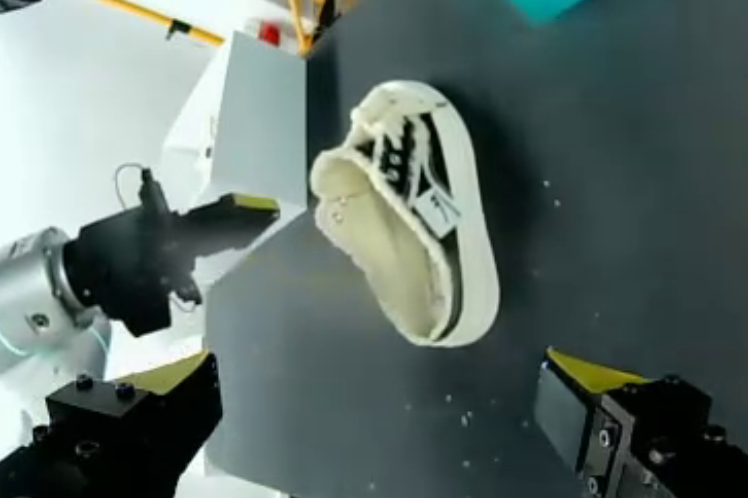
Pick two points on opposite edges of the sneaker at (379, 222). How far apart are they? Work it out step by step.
Physical span ≈ 12.5 cm
Edges: (325, 233), (479, 203)
Span in the image = √((479 − 325)² + (233 − 203)²) = 157 px
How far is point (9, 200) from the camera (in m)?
1.202
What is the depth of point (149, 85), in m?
1.763
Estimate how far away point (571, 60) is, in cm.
31.1
